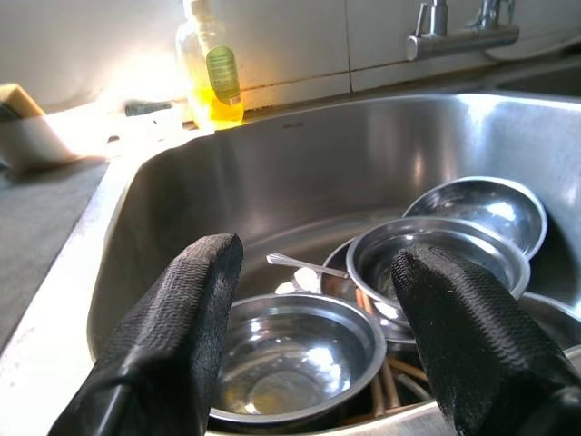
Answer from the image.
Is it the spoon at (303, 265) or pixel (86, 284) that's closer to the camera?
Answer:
pixel (86, 284)
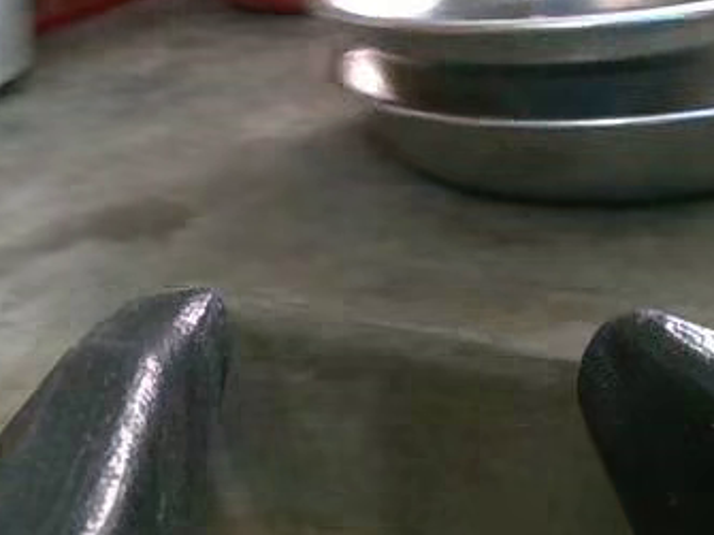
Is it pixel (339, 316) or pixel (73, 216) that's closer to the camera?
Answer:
pixel (339, 316)
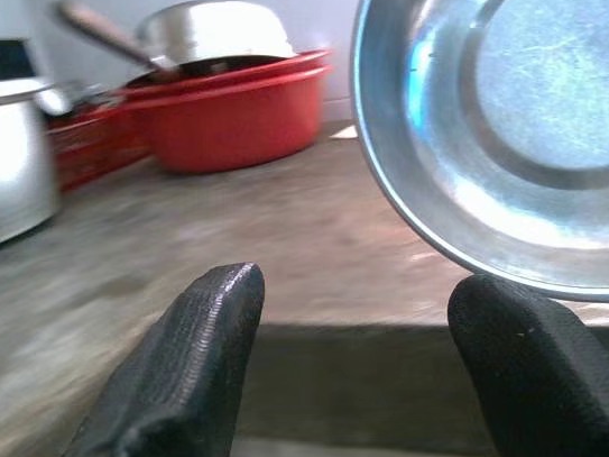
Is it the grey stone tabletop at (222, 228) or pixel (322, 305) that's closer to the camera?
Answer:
pixel (322, 305)
